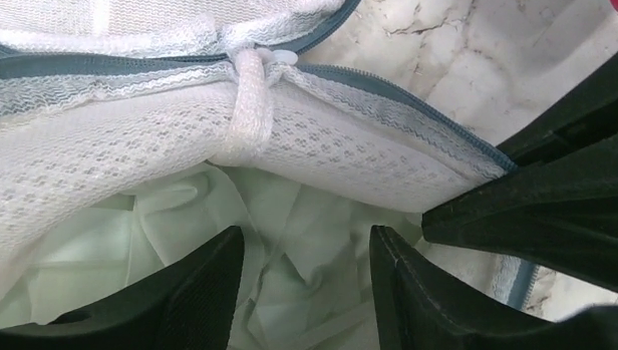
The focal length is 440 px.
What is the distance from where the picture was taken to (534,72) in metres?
0.20

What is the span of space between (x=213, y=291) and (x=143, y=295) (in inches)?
0.98

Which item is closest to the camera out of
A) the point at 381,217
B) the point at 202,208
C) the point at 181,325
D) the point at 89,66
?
the point at 181,325

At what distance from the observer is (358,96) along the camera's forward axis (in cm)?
11.5

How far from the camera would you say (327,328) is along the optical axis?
0.540 ft

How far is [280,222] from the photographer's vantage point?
0.488 ft

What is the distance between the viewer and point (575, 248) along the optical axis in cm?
11.7

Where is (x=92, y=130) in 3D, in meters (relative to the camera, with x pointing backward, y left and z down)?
(-0.099, 0.048, -0.010)

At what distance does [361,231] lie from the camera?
15.9cm

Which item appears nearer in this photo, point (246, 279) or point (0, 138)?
point (0, 138)

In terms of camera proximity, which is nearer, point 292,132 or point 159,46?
point 292,132

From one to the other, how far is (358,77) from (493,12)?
0.12 metres

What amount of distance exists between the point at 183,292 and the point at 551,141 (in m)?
0.09

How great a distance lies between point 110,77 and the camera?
0.11 m

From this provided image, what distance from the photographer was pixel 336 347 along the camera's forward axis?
0.17 metres

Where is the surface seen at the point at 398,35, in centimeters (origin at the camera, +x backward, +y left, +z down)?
(-19.2, -4.0, -6.2)

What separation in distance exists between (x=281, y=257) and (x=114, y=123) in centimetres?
7.4

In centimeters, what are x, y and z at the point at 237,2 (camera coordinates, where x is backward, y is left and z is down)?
(-14.7, 2.4, -5.8)

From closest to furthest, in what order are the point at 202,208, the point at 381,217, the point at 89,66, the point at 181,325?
the point at 181,325, the point at 89,66, the point at 202,208, the point at 381,217

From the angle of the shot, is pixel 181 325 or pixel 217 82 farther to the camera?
pixel 217 82

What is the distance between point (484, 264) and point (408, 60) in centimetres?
10.2

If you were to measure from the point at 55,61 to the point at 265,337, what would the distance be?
0.11 m

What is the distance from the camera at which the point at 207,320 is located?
10.4 centimetres
